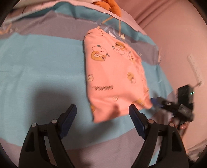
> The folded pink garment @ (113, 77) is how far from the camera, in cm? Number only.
16.0
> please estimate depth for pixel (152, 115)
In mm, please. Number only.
223
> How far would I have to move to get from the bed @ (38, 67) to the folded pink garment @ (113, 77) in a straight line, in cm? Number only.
14.9
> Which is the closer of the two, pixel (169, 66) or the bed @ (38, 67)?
bed @ (38, 67)
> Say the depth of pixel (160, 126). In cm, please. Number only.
6.4
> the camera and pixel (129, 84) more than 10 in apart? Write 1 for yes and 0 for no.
0
